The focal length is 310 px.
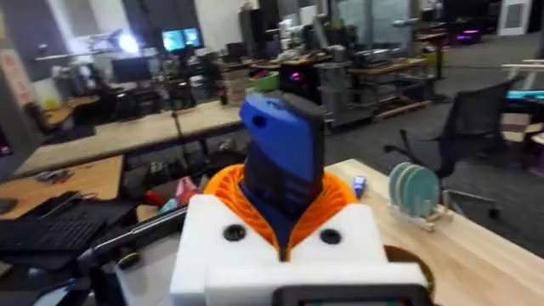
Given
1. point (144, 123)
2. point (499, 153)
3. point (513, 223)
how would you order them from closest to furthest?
1. point (513, 223)
2. point (144, 123)
3. point (499, 153)

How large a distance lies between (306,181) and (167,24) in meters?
5.376

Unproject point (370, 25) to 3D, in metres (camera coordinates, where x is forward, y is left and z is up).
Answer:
(5.125, -1.556, 2.025)

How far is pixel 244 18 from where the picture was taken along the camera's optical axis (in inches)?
207.06

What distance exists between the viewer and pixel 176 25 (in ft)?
16.186

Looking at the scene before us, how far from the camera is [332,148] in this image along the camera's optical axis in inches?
142.47

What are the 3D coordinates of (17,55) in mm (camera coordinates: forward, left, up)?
(2827, 2349, 847)

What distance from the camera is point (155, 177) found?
7.883 feet

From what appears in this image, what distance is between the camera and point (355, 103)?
15.758 feet

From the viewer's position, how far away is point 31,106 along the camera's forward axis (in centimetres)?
274.1

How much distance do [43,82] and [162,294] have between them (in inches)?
229.59

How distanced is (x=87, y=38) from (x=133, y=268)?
5.893 meters

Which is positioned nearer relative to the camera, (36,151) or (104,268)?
(104,268)

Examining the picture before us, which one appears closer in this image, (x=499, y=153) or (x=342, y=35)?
(x=499, y=153)

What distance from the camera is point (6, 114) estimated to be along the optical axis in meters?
2.402

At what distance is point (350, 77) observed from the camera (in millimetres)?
4770

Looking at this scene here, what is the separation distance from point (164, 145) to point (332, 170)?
1.454 meters

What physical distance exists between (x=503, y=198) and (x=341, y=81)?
8.175 ft

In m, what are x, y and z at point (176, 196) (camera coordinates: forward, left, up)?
(1.074, 0.343, -0.167)

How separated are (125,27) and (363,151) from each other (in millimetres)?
4397

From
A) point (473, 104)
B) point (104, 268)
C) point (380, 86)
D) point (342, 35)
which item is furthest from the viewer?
point (380, 86)

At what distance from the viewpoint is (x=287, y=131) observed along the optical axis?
0.155 m
